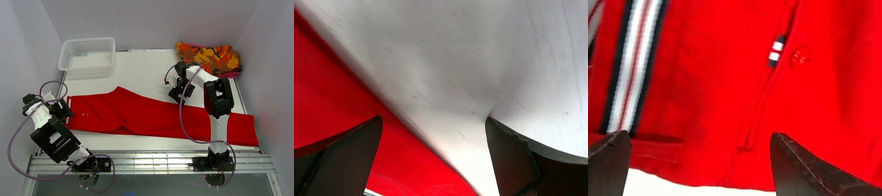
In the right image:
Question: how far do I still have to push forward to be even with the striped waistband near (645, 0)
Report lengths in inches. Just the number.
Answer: 1.8

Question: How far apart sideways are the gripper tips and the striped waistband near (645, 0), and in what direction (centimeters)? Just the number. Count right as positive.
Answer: -2.4

